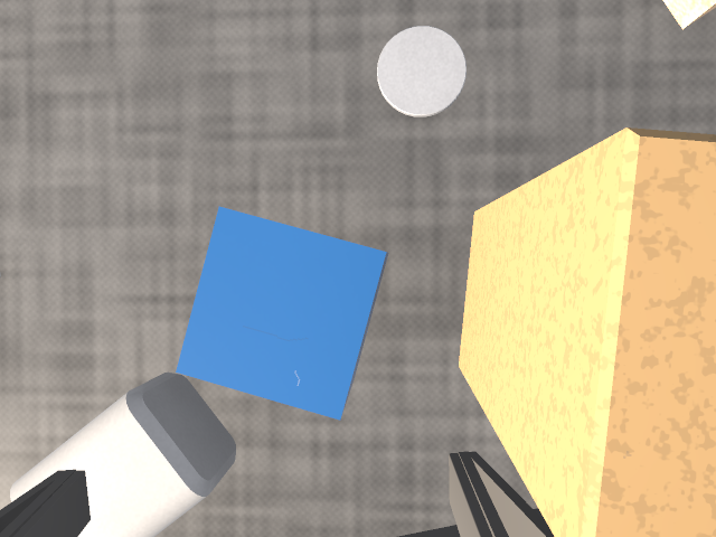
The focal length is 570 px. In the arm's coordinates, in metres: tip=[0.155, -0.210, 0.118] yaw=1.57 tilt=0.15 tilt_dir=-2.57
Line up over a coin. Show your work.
Coin: at (421, 71)
Going straight down, the gripper lands at: (304, 423)
Offset right in the image ≈ 0.031 m
Offset up in the image ≈ 0.083 m
Image right, in the arm's axes = (cos(yaw), sin(yaw)) = (cos(1.57), sin(1.57)) = (0.001, 1.000)
Image up, in the arm's axes = (-sin(yaw), cos(yaw)) = (-1.000, 0.001)
Move = offset right × image right + offset up × image up = 0.031 × (0.001, 1.000) + 0.083 × (-1.000, 0.001) = (-0.083, 0.031) m
Goal = tip + move = (0.155, -0.210) + (-0.083, 0.031) = (0.072, -0.179) m
Length of the move = √((-0.083)² + 0.031²) = 0.089 m
Lined up already (within 0.02 m)? 0.089 ≥ 0.02, so no
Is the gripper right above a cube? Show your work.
Cube: at (281, 312)
Going straight down, the gripper lands at: (304, 423)
Offset right in the image ≈ 0.002 m
Offset up in the image ≈ 0.031 m
Image right, in the arm's axes = (cos(yaw), sin(yaw)) = (cos(1.57), sin(1.57)) = (0.001, 1.000)
Image up, in the arm's axes = (-sin(yaw), cos(yaw)) = (-1.000, 0.001)
Move = offset right × image right + offset up × image up = 0.002 × (0.001, 1.000) + 0.031 × (-1.000, 0.001) = (-0.031, 0.002) m
Goal = tip + move = (0.155, -0.210) + (-0.031, 0.002) = (0.124, -0.208) m
Length of the move = √((-0.031)² + 0.002²) = 0.031 m
Lined up (within 0.02 m)? 0.031 ≥ 0.02, so no
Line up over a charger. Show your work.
Charger: at (143, 459)
Going straight down, the gripper lands at: (304, 423)
Offset right in the image ≈ -0.028 m
Offset up in the image ≈ 0.002 m
Image right, in the arm's axes = (cos(yaw), sin(yaw)) = (cos(1.57), sin(1.57)) = (0.001, 1.000)
Image up, in the arm's axes = (-sin(yaw), cos(yaw)) = (-1.000, 0.001)
Move = offset right × image right + offset up × image up = -0.028 × (0.001, 1.000) + 0.002 × (-1.000, 0.001) = (-0.002, -0.028) m
Goal = tip + move = (0.155, -0.210) + (-0.002, -0.028) = (0.153, -0.238) m
Length of the move = √((-0.002)² + (-0.028)²) = 0.028 m
Lined up already (within 0.02 m)? 0.028 ≥ 0.02, so no
